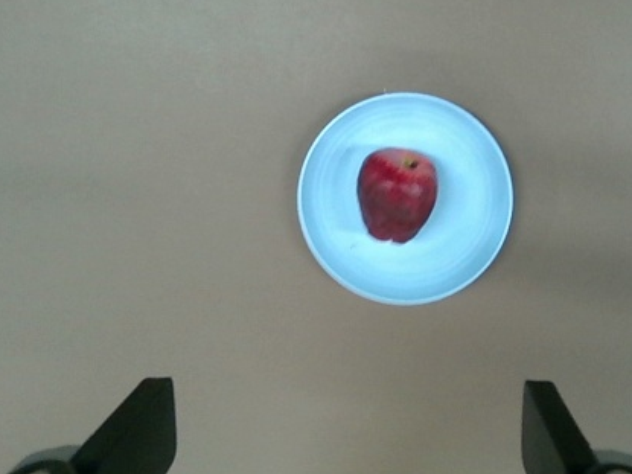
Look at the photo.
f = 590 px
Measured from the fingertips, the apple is 13.0 in away.
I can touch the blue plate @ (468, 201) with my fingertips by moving 3.5 in right, 0.7 in up and 15.9 in forward.
